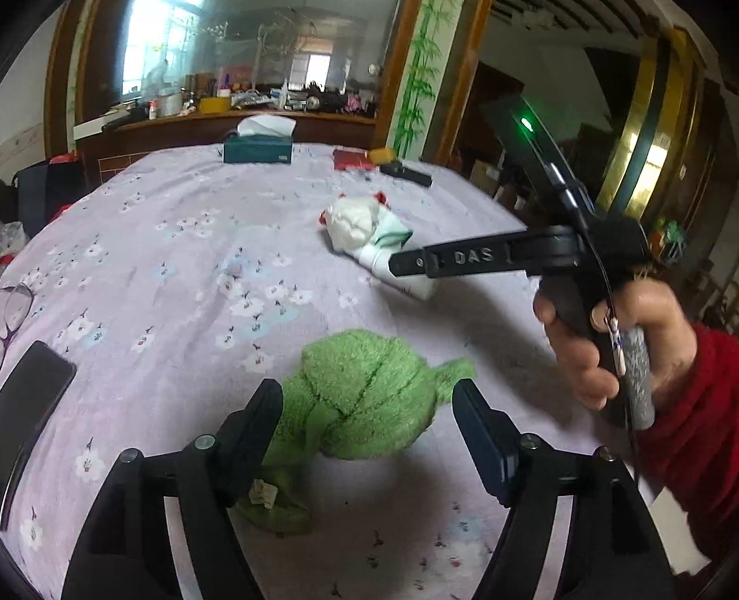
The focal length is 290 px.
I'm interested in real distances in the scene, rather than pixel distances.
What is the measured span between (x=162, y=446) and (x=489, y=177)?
3846 mm

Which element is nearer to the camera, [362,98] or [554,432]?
[554,432]

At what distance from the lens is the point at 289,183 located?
0.45 m

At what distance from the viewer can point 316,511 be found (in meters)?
0.12

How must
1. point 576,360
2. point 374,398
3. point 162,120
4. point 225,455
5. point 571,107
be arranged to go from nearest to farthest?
point 225,455 → point 374,398 → point 576,360 → point 162,120 → point 571,107

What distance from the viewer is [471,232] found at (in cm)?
43.4

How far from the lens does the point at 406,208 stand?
0.45 m

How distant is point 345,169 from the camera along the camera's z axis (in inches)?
22.03

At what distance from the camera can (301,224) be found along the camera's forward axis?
0.34 m

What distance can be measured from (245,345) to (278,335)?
26 millimetres

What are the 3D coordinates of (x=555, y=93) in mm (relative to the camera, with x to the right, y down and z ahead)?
(3432, -3843, 3441)

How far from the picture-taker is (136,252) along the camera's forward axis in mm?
236

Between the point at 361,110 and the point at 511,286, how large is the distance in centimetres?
86.1

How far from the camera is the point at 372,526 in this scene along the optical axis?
11.3cm

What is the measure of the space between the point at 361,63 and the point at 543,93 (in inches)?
198.16

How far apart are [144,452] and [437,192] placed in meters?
0.62

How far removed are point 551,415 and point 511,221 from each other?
0.47 metres

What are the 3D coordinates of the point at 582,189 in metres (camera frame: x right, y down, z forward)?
(0.112, -0.059, 0.113)

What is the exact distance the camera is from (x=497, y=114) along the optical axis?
0.431 feet

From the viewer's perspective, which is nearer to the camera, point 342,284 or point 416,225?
point 342,284

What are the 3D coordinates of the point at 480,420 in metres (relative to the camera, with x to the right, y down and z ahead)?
(0.035, 0.038, 0.081)

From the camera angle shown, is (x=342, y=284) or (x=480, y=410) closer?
(x=480, y=410)

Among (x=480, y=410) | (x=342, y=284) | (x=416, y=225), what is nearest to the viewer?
(x=480, y=410)
